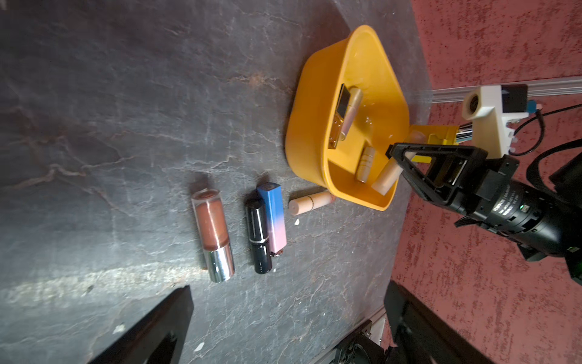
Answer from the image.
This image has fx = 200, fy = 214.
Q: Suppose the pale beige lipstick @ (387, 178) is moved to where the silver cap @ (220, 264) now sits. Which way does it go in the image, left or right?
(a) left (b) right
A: (a) left
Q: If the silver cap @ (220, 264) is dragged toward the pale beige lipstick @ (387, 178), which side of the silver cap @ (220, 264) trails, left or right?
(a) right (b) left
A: (b) left
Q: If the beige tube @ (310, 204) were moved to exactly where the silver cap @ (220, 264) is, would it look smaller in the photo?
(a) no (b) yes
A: (a) no
